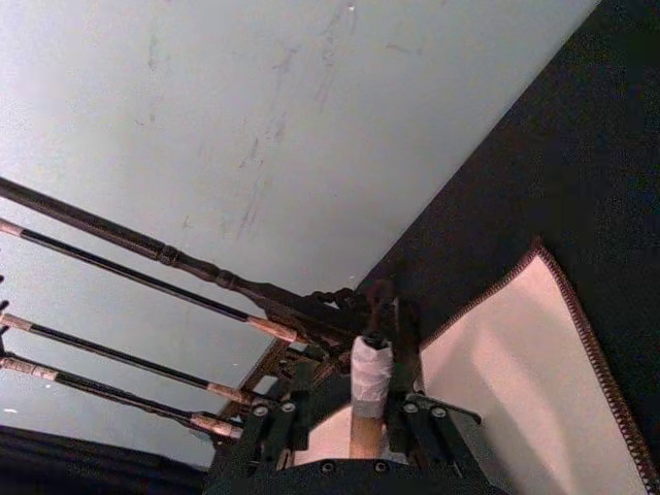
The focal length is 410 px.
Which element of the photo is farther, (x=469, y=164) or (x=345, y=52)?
(x=469, y=164)

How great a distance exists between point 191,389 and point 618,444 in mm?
719

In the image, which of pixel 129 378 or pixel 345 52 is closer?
pixel 345 52

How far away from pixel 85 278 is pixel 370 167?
0.42 m

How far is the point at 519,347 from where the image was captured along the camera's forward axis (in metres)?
0.23

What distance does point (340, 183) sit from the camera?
1.356 feet

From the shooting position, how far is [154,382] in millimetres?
743

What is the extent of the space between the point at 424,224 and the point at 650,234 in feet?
0.74

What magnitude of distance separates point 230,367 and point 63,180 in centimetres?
39.0

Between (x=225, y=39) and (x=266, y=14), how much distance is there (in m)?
0.04

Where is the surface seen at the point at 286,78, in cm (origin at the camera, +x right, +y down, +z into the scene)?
(-3.5, -14.5, 34.6)

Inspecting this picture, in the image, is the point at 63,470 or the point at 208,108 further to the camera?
the point at 63,470

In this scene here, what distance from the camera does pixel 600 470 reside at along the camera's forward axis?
0.17 meters

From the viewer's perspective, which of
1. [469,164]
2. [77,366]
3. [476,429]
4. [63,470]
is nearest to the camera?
[476,429]

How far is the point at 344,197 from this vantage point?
1.394 feet

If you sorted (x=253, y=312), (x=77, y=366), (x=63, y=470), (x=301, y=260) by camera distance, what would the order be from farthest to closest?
(x=63, y=470), (x=77, y=366), (x=253, y=312), (x=301, y=260)

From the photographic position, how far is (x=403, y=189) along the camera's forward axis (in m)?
0.41

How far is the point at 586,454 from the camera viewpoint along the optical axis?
0.566ft

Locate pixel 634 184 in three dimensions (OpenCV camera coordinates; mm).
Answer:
(156, -32, 204)

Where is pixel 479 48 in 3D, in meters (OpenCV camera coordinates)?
(0.119, -0.157, 0.318)

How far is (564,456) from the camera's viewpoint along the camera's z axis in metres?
0.18

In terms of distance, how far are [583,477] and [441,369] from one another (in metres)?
0.12

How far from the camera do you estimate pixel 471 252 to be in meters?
0.31
